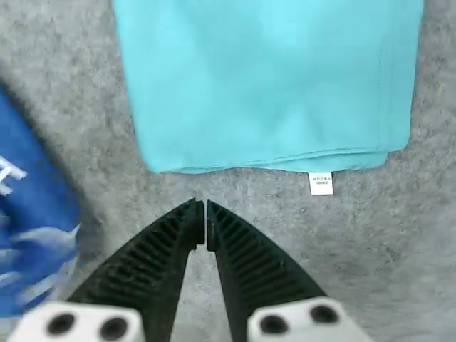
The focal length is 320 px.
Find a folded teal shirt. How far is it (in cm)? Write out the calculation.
Pixel: (263, 79)
Edge pixels: (126, 86), (413, 86)
Apparent size = 413 − 126 = 287 px
True size ≈ 16.7 cm
Depth = focal length × true size ÷ apparent size = 320 × 16.7 ÷ 287 = 18.6 cm
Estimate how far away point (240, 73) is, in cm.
19.2
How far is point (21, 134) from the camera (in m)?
0.20
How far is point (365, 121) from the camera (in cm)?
18.8
